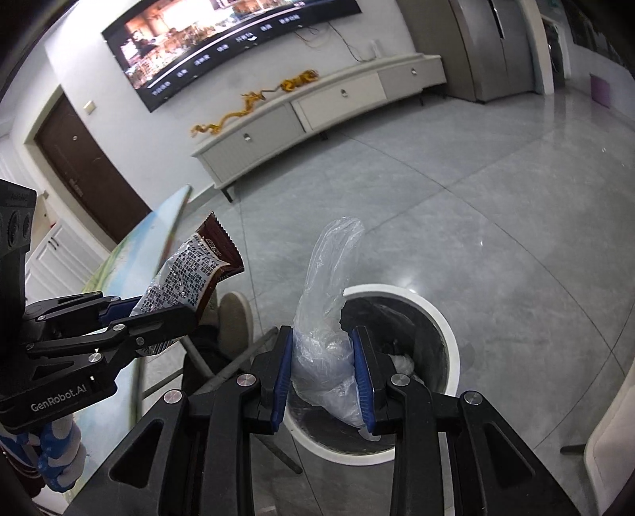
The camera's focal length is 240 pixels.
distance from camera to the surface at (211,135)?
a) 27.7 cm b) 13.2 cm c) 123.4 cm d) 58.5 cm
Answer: c
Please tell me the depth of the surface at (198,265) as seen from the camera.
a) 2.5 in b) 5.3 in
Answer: b
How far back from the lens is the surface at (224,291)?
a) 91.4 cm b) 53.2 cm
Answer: a
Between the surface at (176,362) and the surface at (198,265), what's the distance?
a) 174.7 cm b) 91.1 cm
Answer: b
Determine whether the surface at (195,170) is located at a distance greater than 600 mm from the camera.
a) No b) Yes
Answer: b
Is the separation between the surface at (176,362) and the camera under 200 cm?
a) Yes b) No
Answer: a
